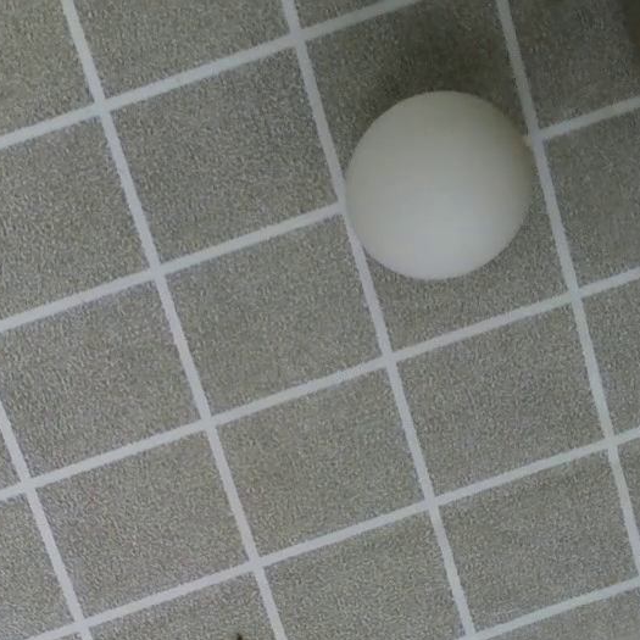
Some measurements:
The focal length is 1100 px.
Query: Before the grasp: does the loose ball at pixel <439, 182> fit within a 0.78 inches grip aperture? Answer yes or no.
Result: no
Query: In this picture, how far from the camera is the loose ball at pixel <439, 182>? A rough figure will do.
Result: 9 inches
